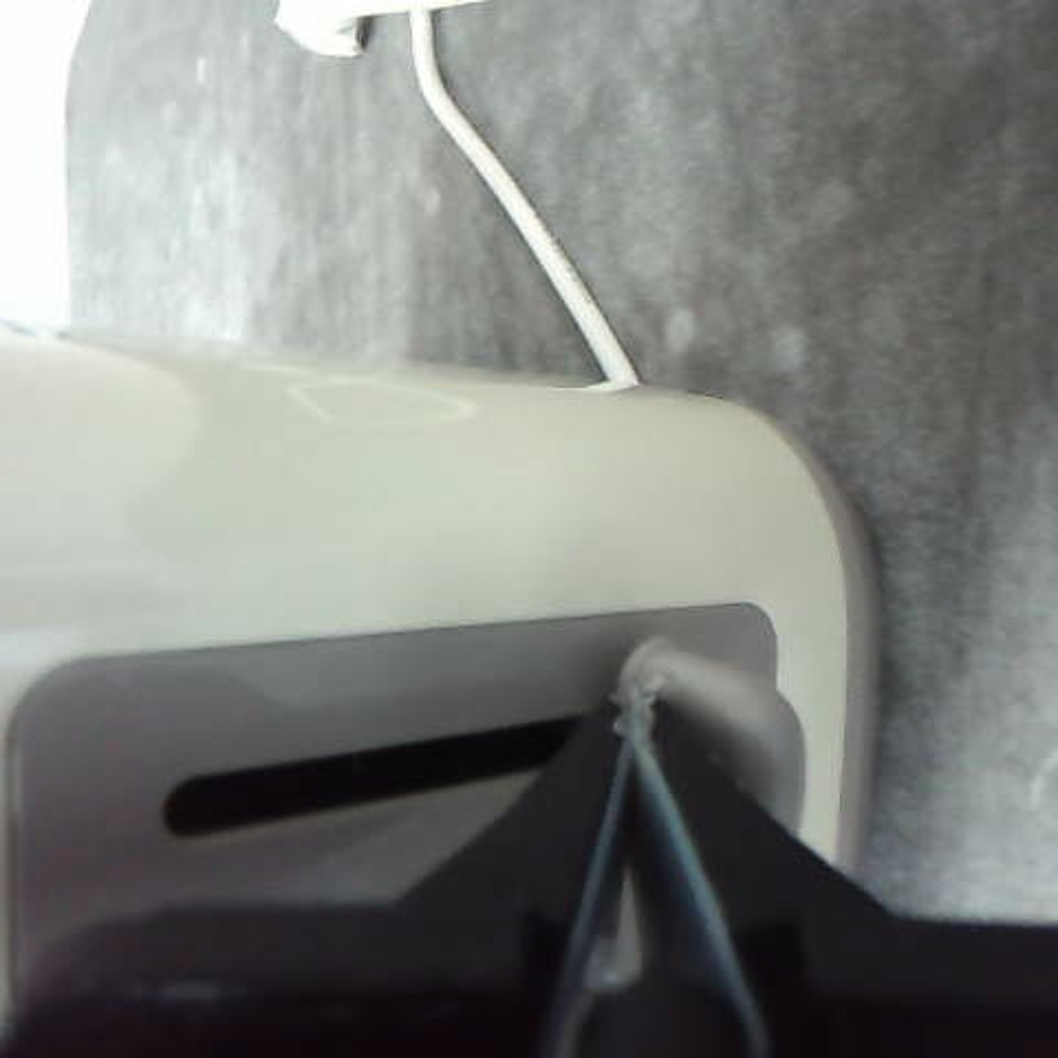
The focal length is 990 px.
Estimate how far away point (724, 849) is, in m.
0.091
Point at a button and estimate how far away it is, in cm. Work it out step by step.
Pixel: (704, 686)
Opposite edges: (635, 650), (807, 777)
Size in the image = sqrt((807 - 635)^2 + (777 - 650)^2) = 214 px
True size ≈ 3.0 cm
Distance = focal length * true size / size in the image = 990 * 3.0 / 214 = 13.9 cm
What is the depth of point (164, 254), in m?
0.535
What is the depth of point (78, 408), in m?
0.108
